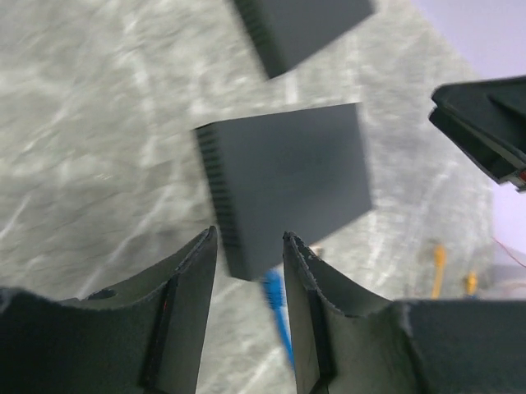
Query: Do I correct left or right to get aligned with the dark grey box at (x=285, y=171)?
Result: Right, no doubt.
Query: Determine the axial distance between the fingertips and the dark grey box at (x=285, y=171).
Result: 7.5cm along the approach axis.
